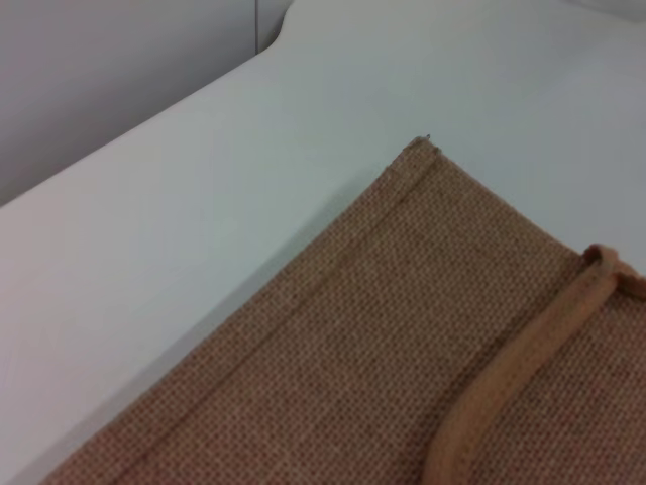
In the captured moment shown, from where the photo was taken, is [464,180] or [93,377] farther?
[464,180]

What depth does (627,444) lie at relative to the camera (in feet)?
0.713

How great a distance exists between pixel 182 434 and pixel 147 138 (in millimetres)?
168

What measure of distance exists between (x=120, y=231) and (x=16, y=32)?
0.093 meters

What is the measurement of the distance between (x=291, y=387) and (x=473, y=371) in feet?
0.225

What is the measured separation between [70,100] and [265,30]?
0.142m

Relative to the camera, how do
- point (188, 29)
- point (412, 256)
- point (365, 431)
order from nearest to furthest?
point (365, 431) < point (412, 256) < point (188, 29)

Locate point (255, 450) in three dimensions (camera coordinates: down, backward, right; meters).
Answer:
(0.069, -0.209, -0.020)

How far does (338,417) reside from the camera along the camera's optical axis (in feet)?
0.714

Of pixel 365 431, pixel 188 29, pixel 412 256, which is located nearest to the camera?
pixel 365 431

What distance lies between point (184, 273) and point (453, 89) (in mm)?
196

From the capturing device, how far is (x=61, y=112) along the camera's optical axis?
0.302m

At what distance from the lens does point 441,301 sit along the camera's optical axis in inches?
9.78

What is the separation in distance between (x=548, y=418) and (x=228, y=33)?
0.895 feet

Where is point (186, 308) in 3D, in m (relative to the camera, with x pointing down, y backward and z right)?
(0.026, -0.256, -0.054)

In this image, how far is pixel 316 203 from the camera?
29.7cm

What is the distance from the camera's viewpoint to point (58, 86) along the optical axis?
0.960ft

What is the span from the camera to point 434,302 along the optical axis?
24.8 centimetres

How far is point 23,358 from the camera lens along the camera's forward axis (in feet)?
0.783

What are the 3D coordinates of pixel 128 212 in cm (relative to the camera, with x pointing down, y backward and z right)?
(-1.5, -28.8, -8.7)

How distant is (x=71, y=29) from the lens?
0.924 ft

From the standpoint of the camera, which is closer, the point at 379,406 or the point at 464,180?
the point at 379,406
